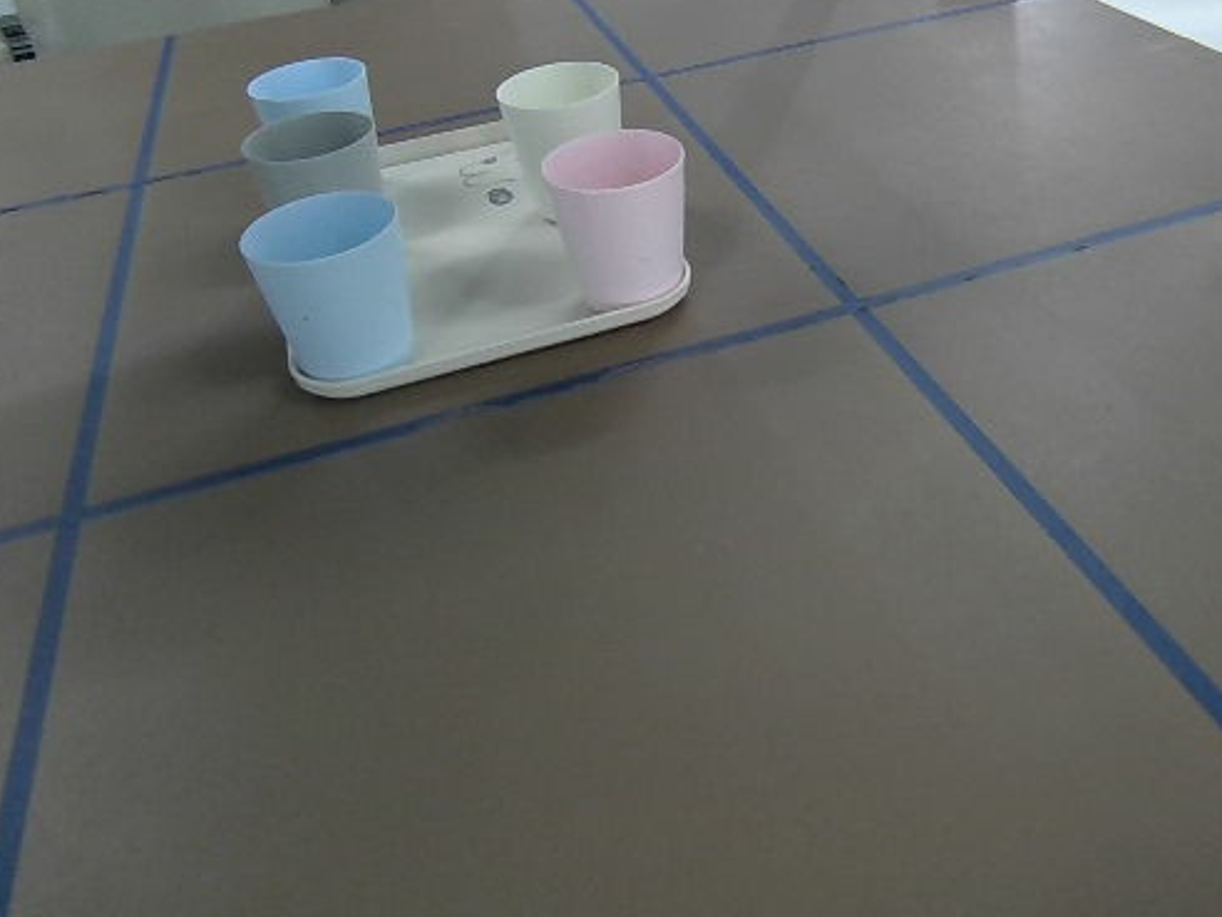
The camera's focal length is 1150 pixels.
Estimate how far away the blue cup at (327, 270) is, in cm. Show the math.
True size ≈ 9.7 cm
Endpoints: (309, 196), (355, 377)
Size in the image = √((355 − 309)² + (377 − 196)²) = 187 px
Distance = focal length × true size ÷ size in the image = 1150 × 9.7 ÷ 187 = 59.7 cm
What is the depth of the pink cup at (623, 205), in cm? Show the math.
True size ≈ 9.7 cm
Endpoints: (605, 133), (647, 299)
Size in the image = √((647 − 605)² + (299 − 133)²) = 171 px
Distance = focal length × true size ÷ size in the image = 1150 × 9.7 ÷ 171 = 65.2 cm
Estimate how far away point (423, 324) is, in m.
0.645
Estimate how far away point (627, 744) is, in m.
0.397
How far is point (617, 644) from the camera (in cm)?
43.6
